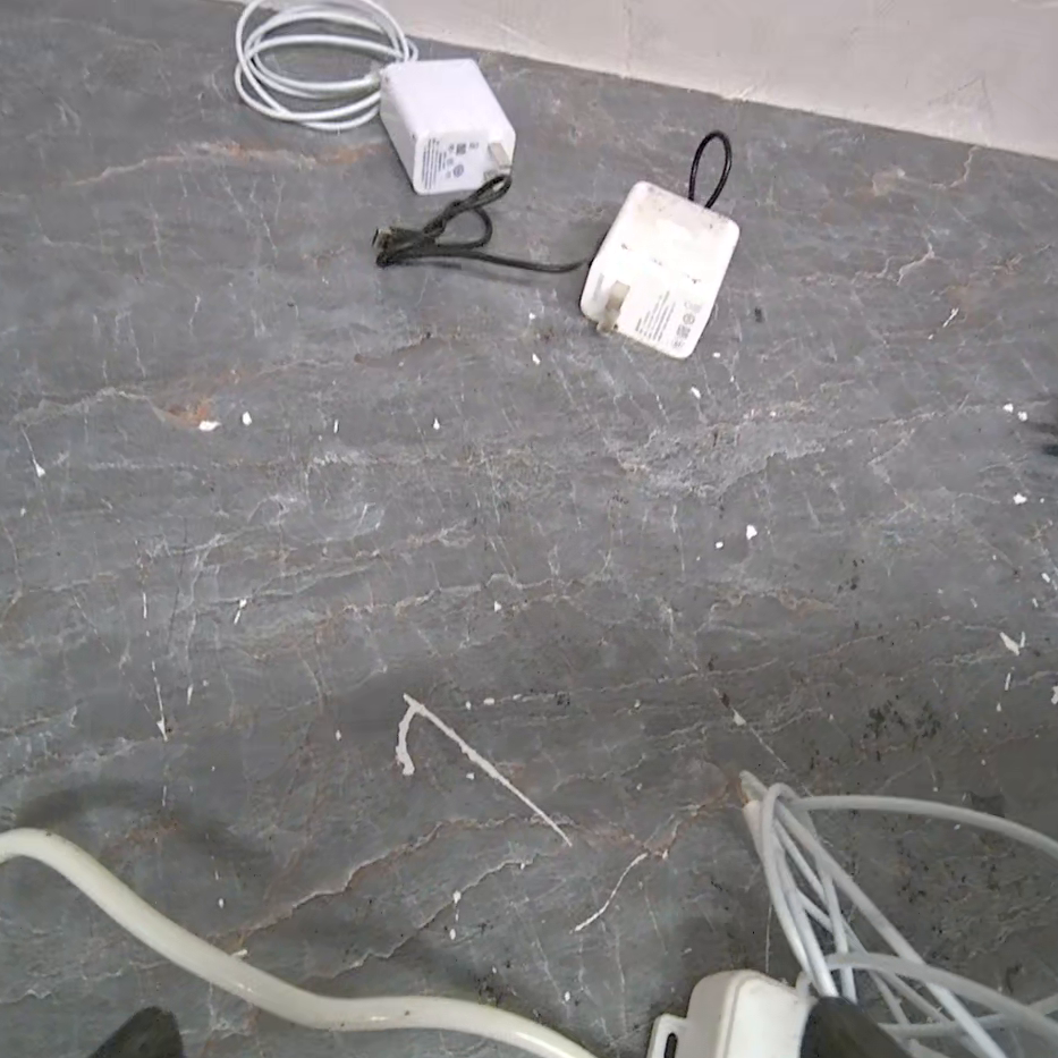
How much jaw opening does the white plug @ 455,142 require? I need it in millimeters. 53 mm.
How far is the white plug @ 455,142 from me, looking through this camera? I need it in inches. 13.8 in.
